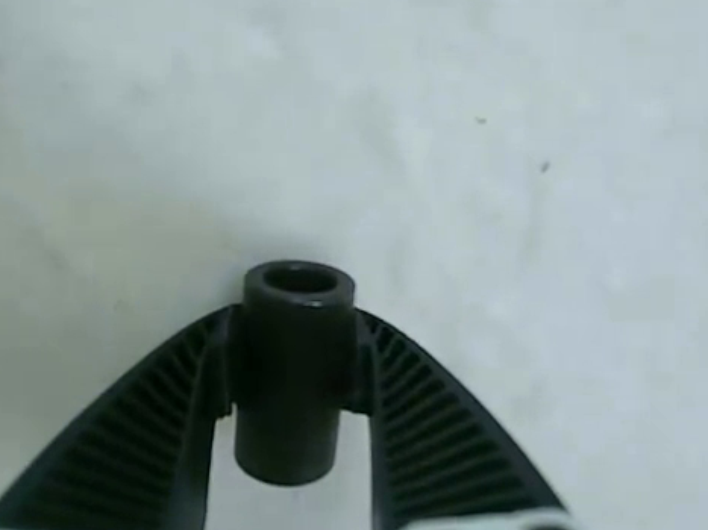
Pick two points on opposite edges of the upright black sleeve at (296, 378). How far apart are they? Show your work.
Actual size: about 4.1 cm
Endpoints: (296, 261), (296, 485)
Size in the image = 485 - 261 = 224 px
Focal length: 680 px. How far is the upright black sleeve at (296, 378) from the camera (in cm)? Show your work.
Distance = focal length * actual size / size in the image = 680 * 4.1 / 224 = 12.4 cm
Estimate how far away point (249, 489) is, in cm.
14.6
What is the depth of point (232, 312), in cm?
12.6
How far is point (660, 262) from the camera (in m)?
0.13
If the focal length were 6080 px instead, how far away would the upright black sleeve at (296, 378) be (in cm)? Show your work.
Distance = focal length * actual size / size in the image = 6080 * 4.1 / 224 = 111.3 cm
